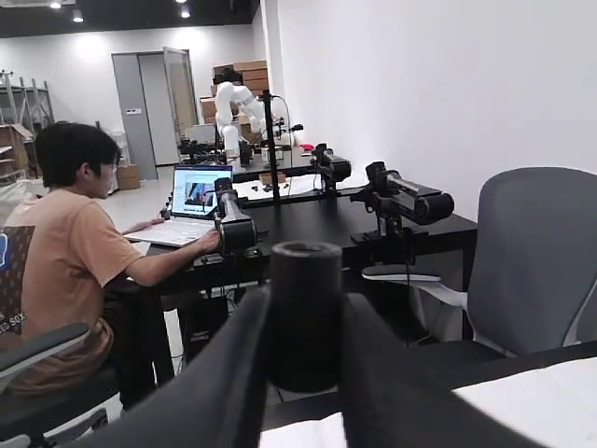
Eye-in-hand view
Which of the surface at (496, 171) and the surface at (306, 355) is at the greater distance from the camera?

surface at (496, 171)

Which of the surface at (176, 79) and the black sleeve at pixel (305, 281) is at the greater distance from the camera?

surface at (176, 79)

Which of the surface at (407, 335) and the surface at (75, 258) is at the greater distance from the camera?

surface at (407, 335)

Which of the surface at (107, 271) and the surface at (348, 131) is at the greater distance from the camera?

surface at (348, 131)

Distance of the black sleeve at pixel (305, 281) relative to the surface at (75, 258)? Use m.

1.41

